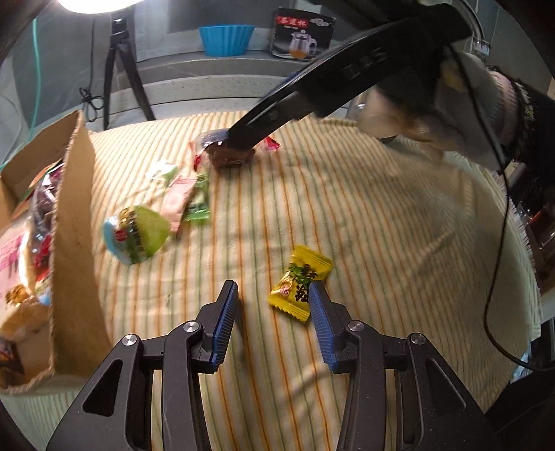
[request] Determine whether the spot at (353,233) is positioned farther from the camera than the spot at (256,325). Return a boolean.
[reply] true
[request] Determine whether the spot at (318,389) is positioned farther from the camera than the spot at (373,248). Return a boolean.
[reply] false
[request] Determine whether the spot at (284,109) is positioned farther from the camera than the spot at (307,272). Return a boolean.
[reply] false
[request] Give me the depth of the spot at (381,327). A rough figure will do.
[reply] 13 centimeters
